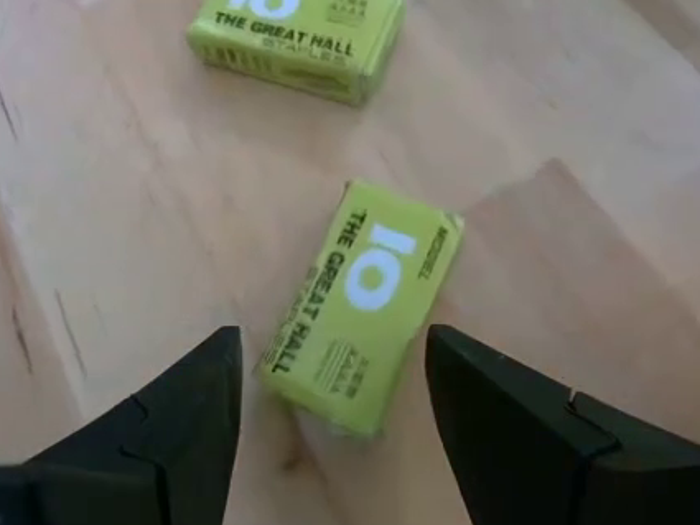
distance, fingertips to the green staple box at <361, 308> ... 0.011 metres
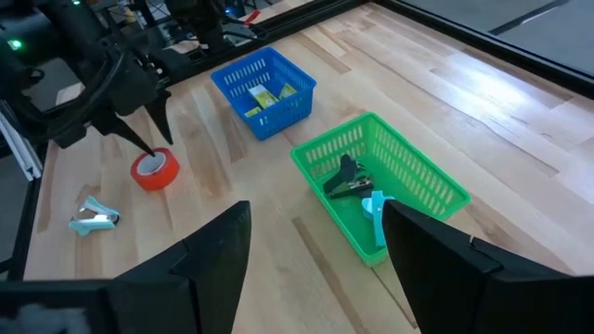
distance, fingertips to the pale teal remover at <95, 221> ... 0.385 metres
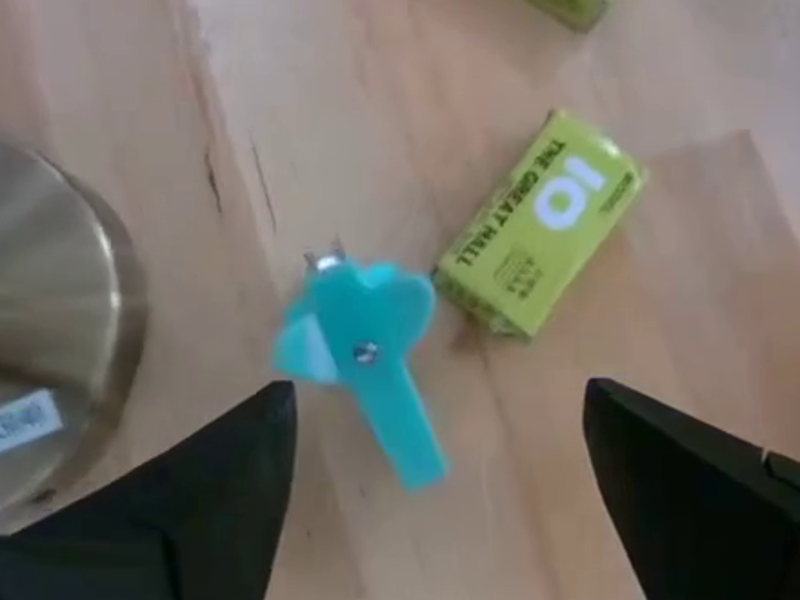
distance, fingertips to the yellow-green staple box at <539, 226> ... 0.053 metres
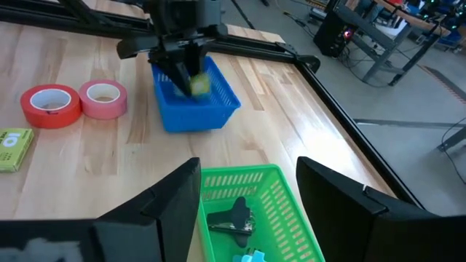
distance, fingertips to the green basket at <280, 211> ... 0.198 metres
